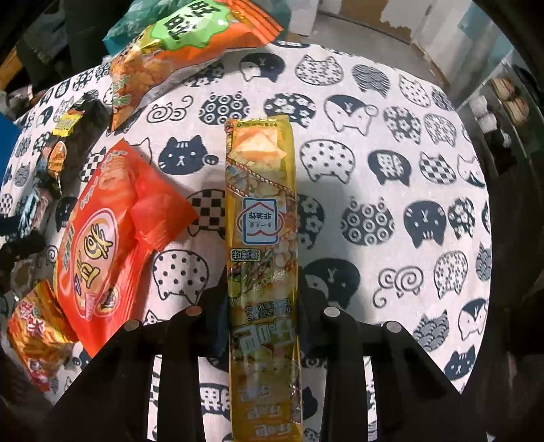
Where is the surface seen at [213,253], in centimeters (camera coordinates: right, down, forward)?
(-3.2, 2.2, 13.1)

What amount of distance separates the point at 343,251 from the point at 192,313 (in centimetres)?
9.9

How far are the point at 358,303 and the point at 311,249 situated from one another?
5.0 centimetres

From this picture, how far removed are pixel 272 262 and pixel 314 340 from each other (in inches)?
1.62

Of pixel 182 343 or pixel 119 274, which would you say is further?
pixel 119 274

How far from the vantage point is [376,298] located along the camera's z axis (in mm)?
120

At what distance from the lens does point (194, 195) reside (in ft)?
0.458

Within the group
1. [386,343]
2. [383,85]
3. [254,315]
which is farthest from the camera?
[383,85]

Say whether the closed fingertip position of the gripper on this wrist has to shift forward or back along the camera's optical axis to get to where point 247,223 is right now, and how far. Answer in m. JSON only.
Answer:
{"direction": "back", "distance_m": 0.030}

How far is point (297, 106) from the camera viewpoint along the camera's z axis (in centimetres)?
14.9

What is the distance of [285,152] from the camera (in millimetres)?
104

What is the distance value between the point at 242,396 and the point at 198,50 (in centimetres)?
21.7

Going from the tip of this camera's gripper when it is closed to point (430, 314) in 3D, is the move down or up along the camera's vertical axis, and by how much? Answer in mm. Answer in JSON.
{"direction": "down", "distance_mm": 34}

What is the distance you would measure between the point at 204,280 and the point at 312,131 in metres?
0.132

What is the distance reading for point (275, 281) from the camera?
9.4 cm

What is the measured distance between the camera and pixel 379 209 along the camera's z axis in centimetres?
13.3

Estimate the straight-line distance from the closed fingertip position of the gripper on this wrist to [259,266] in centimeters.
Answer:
3.7

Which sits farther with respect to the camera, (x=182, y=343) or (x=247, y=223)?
(x=247, y=223)

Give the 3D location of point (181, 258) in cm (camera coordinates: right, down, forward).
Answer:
(-5.4, 2.5, 13.0)

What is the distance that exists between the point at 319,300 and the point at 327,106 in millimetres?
143

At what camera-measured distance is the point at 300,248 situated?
131 millimetres

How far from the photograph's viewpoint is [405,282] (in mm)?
119

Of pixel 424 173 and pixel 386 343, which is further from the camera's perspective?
pixel 424 173

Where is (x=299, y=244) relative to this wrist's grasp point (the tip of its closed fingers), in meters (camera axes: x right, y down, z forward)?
(0.021, -0.021, 0.002)

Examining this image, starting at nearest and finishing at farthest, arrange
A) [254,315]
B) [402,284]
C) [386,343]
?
[386,343] < [254,315] < [402,284]

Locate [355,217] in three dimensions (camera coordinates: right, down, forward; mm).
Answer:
(63, -2, 134)

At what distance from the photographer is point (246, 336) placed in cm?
8.6
